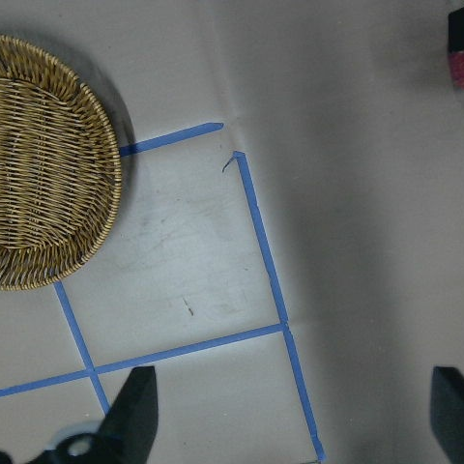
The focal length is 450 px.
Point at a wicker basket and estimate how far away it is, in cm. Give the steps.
Pixel: (19, 125)
Edges: (28, 43), (28, 288)
Size in the image = 288 − 43 = 245 px
Actual size ≈ 24.3 cm
Distance from the camera = focal length × actual size / size in the image = 450 × 24.3 / 245 = 44.6 cm
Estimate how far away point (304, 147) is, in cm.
47.1
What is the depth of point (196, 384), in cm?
53.8
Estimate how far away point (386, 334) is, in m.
0.52
